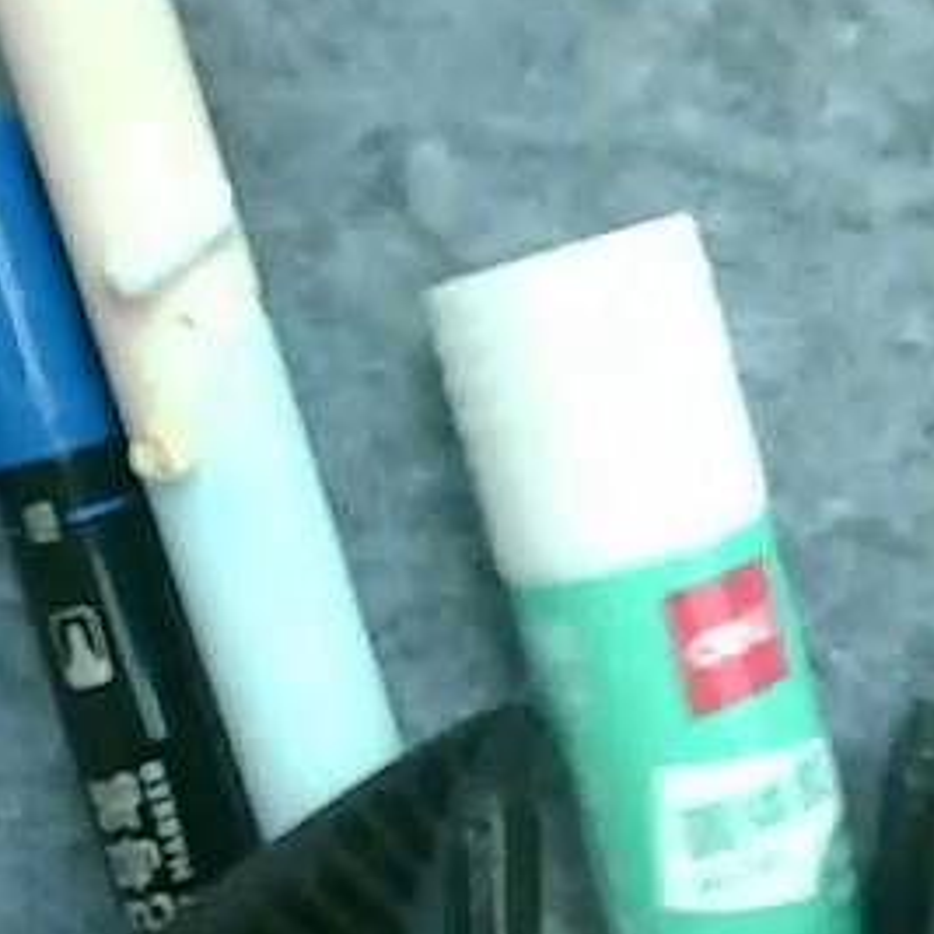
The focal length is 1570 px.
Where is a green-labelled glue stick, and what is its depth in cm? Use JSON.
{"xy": [582, 355], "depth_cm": 10.6}
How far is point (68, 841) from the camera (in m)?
0.13
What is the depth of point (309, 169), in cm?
12.0
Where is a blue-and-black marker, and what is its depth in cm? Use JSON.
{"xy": [145, 739], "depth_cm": 11.7}
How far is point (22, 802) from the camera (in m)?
0.13
